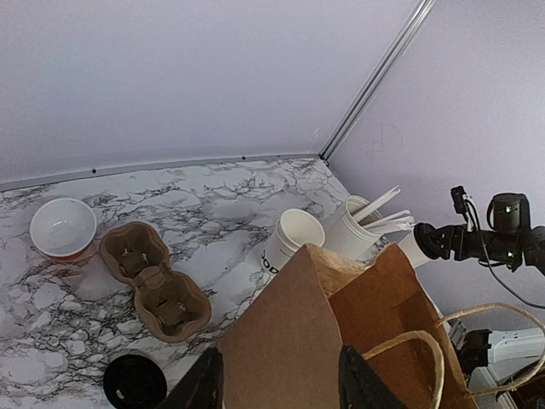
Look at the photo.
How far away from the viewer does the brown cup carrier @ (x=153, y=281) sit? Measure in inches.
15.7 inches.
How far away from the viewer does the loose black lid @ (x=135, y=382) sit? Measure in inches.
12.6 inches.
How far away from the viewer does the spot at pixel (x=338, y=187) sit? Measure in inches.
35.4 inches.
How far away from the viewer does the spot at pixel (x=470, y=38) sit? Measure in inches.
22.6 inches.
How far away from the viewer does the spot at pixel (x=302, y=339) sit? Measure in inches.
7.6 inches.
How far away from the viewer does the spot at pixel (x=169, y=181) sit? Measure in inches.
24.1 inches.
